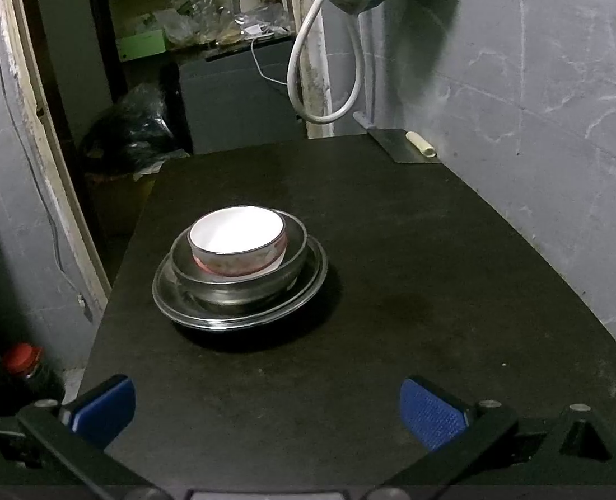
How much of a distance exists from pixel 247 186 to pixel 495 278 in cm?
38.5

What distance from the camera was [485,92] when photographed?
487 millimetres

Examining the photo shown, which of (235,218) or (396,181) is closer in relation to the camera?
(235,218)

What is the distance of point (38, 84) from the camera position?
861 mm

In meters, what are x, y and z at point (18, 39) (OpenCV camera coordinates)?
(-0.705, -0.550, 0.755)

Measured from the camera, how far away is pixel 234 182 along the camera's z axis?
2.118ft

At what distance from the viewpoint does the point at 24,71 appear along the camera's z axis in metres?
0.804

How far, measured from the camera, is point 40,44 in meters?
0.851

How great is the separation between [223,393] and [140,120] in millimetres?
1849

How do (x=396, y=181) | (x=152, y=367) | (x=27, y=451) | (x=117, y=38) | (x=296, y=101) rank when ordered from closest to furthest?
(x=27, y=451)
(x=152, y=367)
(x=396, y=181)
(x=296, y=101)
(x=117, y=38)

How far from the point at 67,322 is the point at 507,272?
4.286ft

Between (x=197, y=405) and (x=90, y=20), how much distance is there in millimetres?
2188

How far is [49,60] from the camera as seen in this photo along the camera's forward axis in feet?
2.993

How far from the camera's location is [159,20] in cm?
185.4

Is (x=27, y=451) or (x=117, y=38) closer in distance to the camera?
(x=27, y=451)

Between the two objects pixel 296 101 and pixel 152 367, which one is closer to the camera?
pixel 152 367

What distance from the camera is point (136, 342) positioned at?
354 mm

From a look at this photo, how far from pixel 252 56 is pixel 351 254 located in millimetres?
1062

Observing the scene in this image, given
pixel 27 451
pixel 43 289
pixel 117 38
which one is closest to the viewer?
pixel 27 451

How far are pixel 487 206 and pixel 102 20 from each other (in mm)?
2114

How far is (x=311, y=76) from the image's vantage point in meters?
0.988

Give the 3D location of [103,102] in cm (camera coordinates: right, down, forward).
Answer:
(-106.0, -80.4, 191.2)

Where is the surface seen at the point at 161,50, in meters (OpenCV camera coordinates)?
(-0.718, -1.026, 1.842)
